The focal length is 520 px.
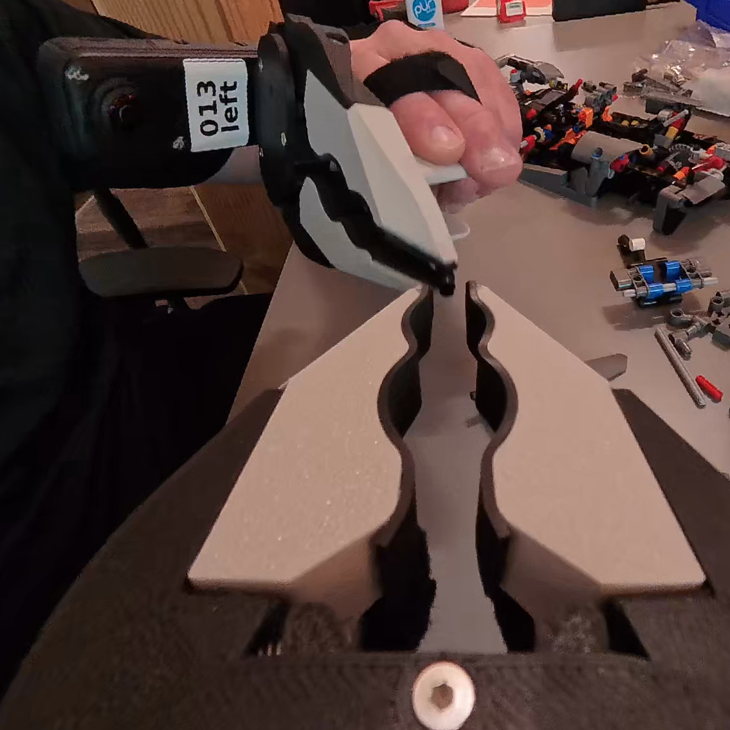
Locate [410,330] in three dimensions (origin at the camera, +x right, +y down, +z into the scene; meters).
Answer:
(0.011, -0.008, 0.115)

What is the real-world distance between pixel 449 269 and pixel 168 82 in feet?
0.514

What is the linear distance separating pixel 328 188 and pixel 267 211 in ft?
2.275

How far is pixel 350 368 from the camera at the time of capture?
101 mm

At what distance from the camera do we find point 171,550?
7.3cm

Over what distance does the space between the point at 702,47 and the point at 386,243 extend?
546 mm

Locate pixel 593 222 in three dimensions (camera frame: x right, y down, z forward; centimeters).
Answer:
(17.3, -10.8, 36.1)

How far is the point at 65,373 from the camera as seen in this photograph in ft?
1.138

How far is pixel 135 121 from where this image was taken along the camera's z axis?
227 millimetres

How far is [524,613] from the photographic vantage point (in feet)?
0.675

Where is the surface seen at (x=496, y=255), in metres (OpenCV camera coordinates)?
(0.098, -0.080, 0.361)

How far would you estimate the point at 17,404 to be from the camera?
324mm

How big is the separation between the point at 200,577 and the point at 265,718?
0.85 inches

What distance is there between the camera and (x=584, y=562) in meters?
0.063

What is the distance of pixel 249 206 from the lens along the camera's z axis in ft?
2.796

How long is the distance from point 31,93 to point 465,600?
0.382 m

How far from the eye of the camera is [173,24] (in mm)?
676
